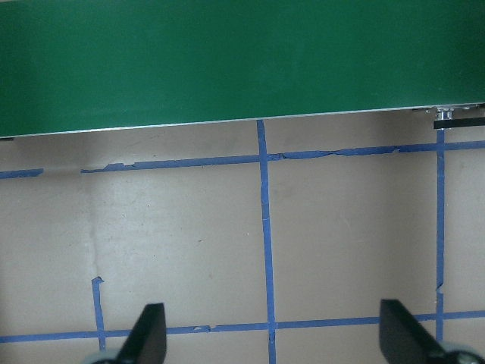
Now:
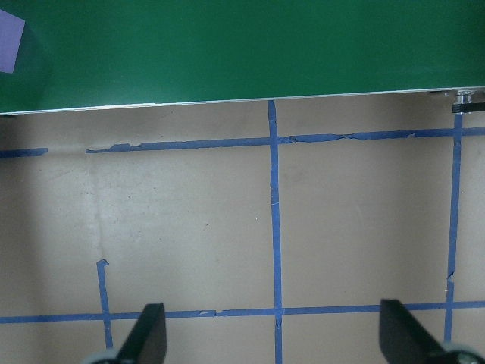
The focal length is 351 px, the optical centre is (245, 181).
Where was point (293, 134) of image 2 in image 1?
[282, 151]
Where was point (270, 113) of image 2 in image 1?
[259, 132]
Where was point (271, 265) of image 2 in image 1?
[264, 279]
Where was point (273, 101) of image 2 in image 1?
[261, 121]
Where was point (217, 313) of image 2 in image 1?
[211, 328]
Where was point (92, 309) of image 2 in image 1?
[87, 327]
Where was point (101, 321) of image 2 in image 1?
[97, 338]
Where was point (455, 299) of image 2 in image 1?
[445, 310]
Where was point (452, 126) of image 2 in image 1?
[434, 141]
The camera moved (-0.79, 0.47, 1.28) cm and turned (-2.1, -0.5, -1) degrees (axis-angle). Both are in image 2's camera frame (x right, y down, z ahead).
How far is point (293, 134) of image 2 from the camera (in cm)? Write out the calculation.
In image 1: (282, 151)
Lens distortion: small
With the camera's turn undone = (282, 151) rotated by (2.1, 0.5, 1) degrees = (286, 139)
Parallax in x = 286 - 293 = -7 px, too small to triangulate
Estimated depth: about 45.8 cm
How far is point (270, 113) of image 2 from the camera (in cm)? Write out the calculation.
In image 1: (259, 132)
Lens distortion: small
With the camera's turn undone = (259, 132) rotated by (2.1, 0.5, 1) degrees = (263, 119)
Parallax in x = 263 - 270 = -7 px, too small to triangulate
Estimated depth: about 45.5 cm
